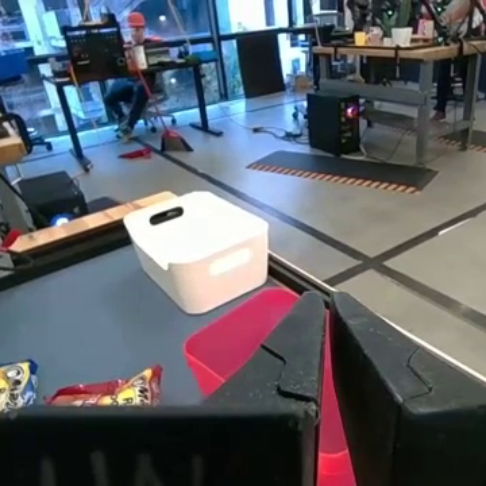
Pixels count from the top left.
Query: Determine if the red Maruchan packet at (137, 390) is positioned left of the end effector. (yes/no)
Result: yes
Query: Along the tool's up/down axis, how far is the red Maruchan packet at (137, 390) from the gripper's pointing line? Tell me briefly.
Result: Looks like 21.4 cm down.
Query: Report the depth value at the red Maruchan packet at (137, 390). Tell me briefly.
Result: Roughly 40.1 cm from the viewpoint.
